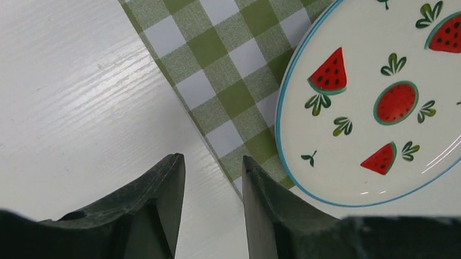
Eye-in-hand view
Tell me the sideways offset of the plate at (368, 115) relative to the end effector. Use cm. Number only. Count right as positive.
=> +12.7
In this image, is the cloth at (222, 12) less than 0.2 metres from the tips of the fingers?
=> yes
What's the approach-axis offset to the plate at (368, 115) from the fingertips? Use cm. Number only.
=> 8.4
